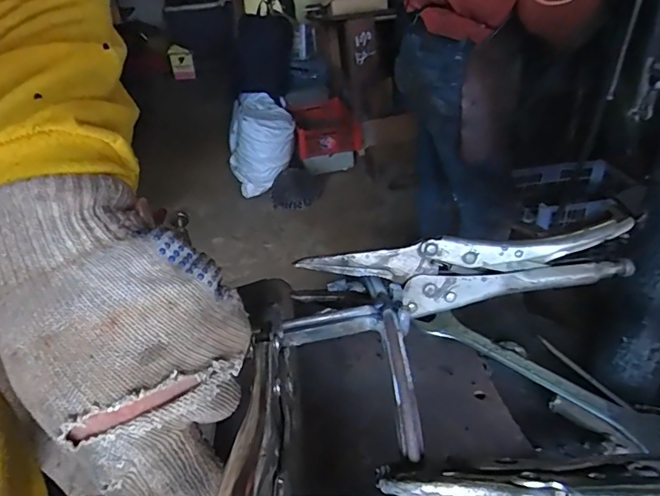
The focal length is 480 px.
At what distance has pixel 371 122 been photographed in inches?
101.02

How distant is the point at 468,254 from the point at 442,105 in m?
1.010

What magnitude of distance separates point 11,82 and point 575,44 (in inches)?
43.69

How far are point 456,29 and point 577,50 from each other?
10.23 inches

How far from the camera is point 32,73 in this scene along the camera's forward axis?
0.689 feet

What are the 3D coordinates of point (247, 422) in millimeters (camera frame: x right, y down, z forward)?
(-36, 75, 208)

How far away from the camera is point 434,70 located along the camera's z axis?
1.186 m

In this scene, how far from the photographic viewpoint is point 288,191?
2269 mm

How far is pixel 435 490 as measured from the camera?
202 mm

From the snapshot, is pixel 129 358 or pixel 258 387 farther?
pixel 258 387

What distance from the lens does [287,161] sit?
7.977 ft

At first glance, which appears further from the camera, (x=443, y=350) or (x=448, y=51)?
(x=448, y=51)

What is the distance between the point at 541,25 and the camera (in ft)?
3.390

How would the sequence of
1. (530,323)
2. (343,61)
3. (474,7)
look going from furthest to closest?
(343,61), (474,7), (530,323)

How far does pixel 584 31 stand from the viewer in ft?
3.281

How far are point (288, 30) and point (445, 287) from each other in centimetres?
272.0

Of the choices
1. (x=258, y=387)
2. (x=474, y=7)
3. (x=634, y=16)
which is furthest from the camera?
(x=474, y=7)

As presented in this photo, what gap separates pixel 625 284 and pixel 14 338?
0.374 meters

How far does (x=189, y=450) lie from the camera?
7.69 inches

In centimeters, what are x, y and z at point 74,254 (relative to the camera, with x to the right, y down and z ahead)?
(-10.2, 0.3, 18.7)

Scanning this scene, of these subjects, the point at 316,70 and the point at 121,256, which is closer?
the point at 121,256

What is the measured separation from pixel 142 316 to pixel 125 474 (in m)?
0.065

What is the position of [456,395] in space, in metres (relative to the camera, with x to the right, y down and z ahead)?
(0.098, 0.115, 0.381)
